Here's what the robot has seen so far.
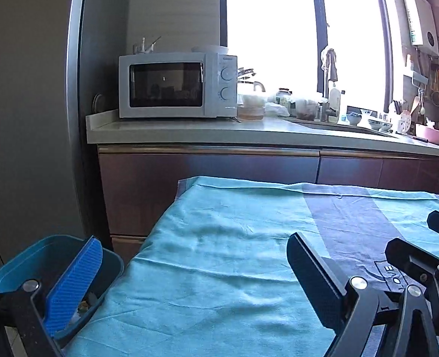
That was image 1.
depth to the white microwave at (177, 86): 791 millimetres
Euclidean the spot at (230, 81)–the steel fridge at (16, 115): 751 millimetres
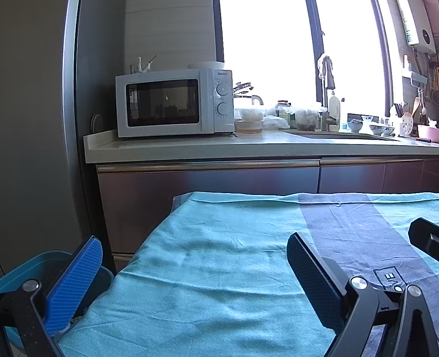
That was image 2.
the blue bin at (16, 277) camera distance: 250 millimetres
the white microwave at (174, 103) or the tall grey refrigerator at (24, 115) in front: the tall grey refrigerator
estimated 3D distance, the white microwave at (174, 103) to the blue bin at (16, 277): 745 millimetres
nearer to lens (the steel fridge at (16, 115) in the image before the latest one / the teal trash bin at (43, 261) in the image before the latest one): the teal trash bin
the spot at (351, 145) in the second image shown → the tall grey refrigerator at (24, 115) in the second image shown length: 1072 millimetres
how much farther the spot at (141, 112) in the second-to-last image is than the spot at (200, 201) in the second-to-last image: 408 millimetres
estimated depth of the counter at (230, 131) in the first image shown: 667 millimetres
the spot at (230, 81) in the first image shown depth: 815 millimetres
